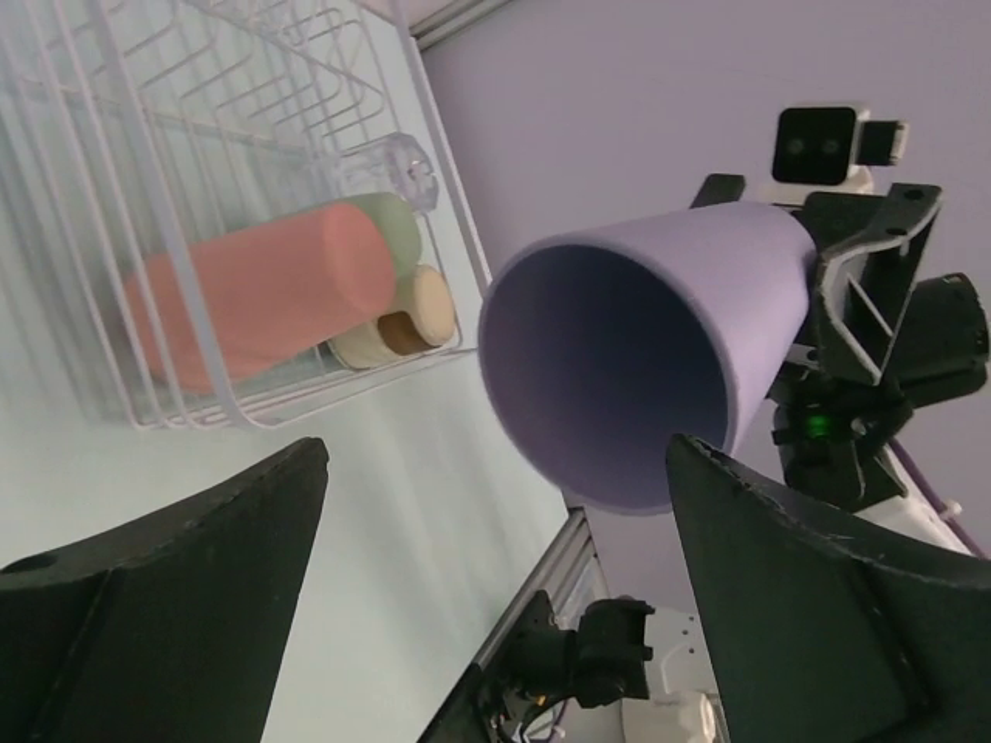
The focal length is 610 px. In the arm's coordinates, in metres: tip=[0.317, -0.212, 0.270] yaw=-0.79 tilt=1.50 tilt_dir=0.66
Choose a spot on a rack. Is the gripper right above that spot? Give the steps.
Rack: pixel (166, 124)
Going straight down, the gripper lands: left of the picture
Offset right in the picture ~ -0.009 m (measured in the arm's xy plane; from this camera angle, the point appears right of the landing spot)
Offset up in the picture ~ 0.298 m
Picture right, in the arm's axes = (cos(yaw), sin(yaw)) = (cos(-0.79), sin(-0.79)) = (0.704, -0.710)
Picture up, in the arm's axes = (-sin(yaw), cos(yaw)) = (0.710, 0.704)
Move = offset right * picture right + offset up * picture up = -0.009 * (0.704, -0.710) + 0.298 * (0.710, 0.704) = (0.205, 0.216) m
Target = tip + move = (0.317, -0.212) + (0.205, 0.216) = (0.522, 0.004) m
Distance to move = sqrt(0.205**2 + 0.216**2) = 0.298 m
Lined up (within 0.02 m)? 0.298 >= 0.02, so no
